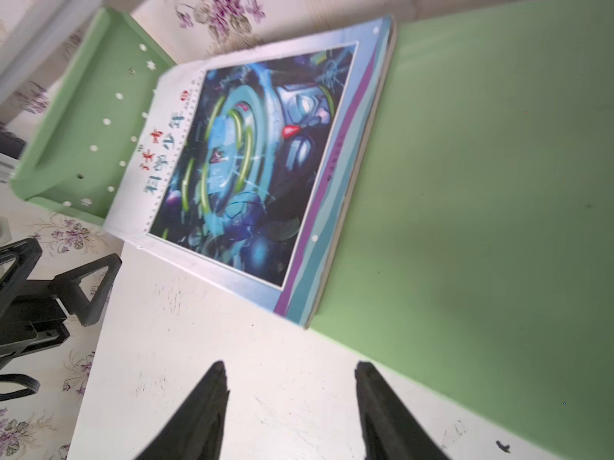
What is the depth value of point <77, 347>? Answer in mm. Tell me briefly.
The distance from the camera to point <77, 347> is 665 mm.
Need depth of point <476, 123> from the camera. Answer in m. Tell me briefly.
In this image, the depth of point <476, 123> is roughly 0.136 m.
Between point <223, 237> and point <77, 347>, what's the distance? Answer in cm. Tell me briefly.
Measured point to point, point <223, 237> and point <77, 347> are 80.5 cm apart.
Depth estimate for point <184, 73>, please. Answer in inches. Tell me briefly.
Point <184, 73> has a depth from the camera of 10.4 in.
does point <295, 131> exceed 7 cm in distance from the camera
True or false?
true
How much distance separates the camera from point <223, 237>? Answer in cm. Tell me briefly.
In this image, the depth of point <223, 237> is roughly 18.1 cm.
